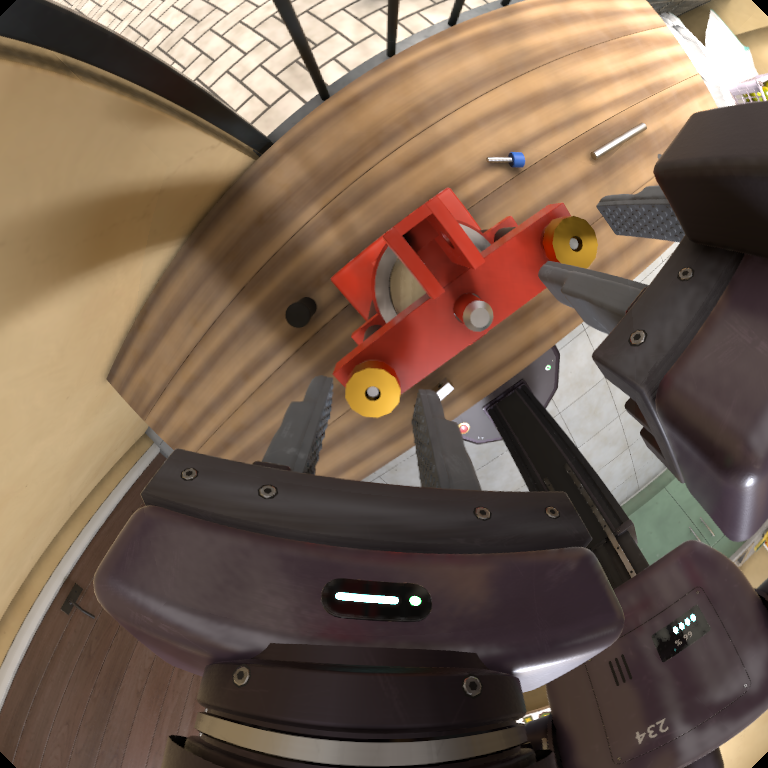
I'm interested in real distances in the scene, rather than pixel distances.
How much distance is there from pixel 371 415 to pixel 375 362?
2.9cm

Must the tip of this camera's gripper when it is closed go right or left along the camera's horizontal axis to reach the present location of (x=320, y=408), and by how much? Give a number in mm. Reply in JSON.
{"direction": "left", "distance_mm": 21}

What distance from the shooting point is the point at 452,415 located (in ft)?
1.61

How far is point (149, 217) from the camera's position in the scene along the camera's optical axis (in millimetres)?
250

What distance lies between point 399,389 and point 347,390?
28 mm

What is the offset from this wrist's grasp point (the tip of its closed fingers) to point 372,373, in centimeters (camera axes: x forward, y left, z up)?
(0.2, 0.1, 1.4)

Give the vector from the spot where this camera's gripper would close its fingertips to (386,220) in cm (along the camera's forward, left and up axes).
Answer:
(20.7, -0.8, 21.6)

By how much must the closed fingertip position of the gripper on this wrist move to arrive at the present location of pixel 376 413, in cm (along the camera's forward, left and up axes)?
(1.2, -0.1, -0.8)

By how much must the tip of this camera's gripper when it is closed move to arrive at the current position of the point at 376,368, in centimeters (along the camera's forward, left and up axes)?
(0.1, -0.1, 1.6)

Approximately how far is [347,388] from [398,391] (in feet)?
0.09

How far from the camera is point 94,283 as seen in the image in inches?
9.59

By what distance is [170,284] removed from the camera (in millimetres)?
396

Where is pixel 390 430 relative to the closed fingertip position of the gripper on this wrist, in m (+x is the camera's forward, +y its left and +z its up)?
(0.339, -0.016, -0.065)

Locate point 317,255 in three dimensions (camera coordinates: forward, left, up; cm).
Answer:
(38.9, 8.7, 16.8)

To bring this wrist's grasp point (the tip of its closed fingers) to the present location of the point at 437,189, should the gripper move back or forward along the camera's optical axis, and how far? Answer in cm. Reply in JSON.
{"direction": "forward", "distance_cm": 18.9}

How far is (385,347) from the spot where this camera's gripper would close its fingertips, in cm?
3.3

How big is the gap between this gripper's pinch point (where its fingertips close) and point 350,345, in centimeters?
28.9

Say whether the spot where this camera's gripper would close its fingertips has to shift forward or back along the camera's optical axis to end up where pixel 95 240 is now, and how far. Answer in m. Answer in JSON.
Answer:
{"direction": "forward", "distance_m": 0.032}

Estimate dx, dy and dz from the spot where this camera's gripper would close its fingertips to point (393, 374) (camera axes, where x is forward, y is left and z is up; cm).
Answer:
(0.5, -1.0, 1.3)

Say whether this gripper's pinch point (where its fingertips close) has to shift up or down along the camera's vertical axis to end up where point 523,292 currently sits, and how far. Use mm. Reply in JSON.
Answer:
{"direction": "up", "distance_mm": 60}
